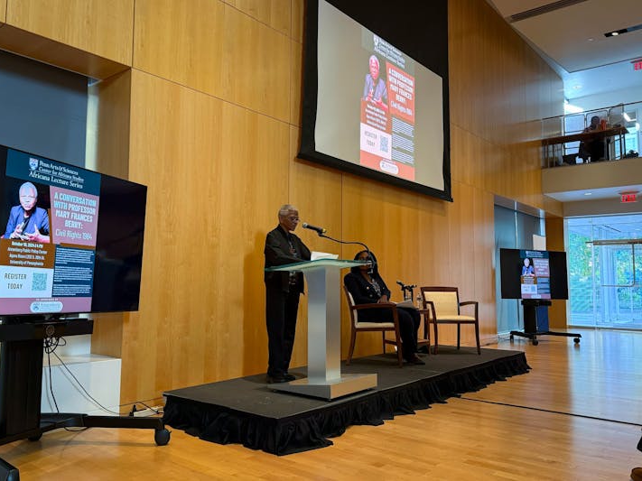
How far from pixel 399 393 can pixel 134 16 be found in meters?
3.28

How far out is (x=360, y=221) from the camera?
224 inches

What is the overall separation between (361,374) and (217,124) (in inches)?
89.5

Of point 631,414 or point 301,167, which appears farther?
point 301,167

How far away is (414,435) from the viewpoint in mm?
3130

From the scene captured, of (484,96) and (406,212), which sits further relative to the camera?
(484,96)

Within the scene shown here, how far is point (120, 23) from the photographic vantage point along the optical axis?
3.60 m

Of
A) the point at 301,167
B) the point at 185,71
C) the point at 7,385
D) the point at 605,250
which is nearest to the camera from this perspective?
the point at 7,385

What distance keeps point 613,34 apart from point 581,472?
941cm

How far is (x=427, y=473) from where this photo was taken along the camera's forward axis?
8.02ft

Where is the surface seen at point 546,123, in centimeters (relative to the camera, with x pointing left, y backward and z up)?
(-473, -1106, 246)

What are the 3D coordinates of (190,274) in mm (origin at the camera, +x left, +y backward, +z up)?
(980, -3917, -259)

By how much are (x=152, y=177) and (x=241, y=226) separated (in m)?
0.91

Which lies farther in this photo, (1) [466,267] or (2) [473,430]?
(1) [466,267]

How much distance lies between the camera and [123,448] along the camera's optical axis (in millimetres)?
2778

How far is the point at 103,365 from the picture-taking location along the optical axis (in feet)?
10.9

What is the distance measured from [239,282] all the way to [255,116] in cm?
146

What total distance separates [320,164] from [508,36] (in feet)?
21.4

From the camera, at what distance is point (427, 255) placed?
6.87m

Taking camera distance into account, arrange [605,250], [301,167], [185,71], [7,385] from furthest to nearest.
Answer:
[605,250], [301,167], [185,71], [7,385]

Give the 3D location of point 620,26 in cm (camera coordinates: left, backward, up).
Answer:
(-520, -919, 371)

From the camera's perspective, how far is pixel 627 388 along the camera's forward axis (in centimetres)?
461

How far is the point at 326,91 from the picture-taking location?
5155 millimetres
